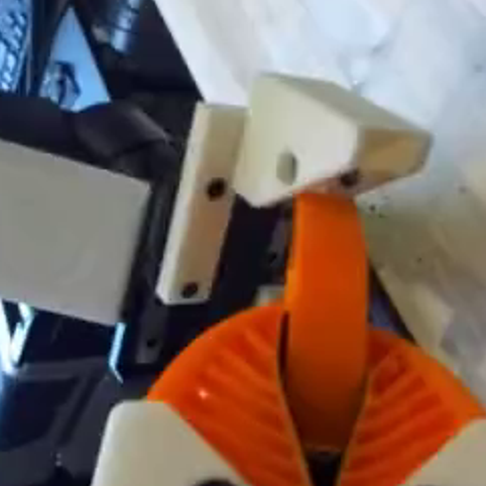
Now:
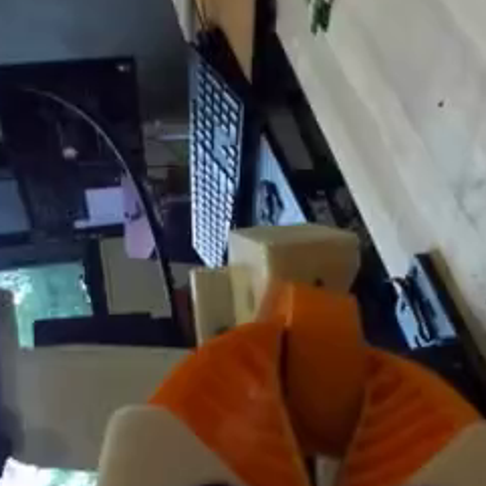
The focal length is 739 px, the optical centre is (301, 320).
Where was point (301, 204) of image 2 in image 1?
[111, 91]
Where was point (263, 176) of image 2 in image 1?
[58, 55]
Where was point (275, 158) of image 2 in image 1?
[82, 33]
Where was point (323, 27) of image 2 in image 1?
out of view
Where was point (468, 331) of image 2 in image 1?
hidden
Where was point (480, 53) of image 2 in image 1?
out of view
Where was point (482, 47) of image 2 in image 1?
out of view
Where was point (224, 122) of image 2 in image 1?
out of view
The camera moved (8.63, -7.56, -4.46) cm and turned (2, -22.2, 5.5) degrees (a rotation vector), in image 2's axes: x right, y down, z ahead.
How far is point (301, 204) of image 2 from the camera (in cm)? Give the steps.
Match in image 1: (111, 91)
Lens distortion: small
With the camera's turn undone = (111, 91) rotated by (-2, 22.2, -5.5) degrees = (383, 130)
Parallax in x = 383 - 301 = 82 px
Pixels from centre = 383 - 301 = 82 px
Depth = (focal length × move right - pixels from centre × move ahead) / parallax = (739 × 8.63 - 82 × (-4.46)) / 82 = (6377.57 - (-365.72)) / 82 = 6743.29 / 82 = 82.2 cm
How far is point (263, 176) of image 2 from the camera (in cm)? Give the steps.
Match in image 1: (58, 55)
Lens distortion: small
With the camera's turn undone = (58, 55) rotated by (-2, 22.2, -5.5) degrees = (332, 107)
Parallax in x = 332 - 263 = 69 px
Pixels from centre = 332 - 301 = 31 px
Depth = (focal length × move right - pixels from centre × move ahead) / parallax = (739 × 8.63 - 31 × (-4.46)) / 69 = (6377.57 - (-138.26)) / 69 = 6515.83 / 69 = 94.4 cm
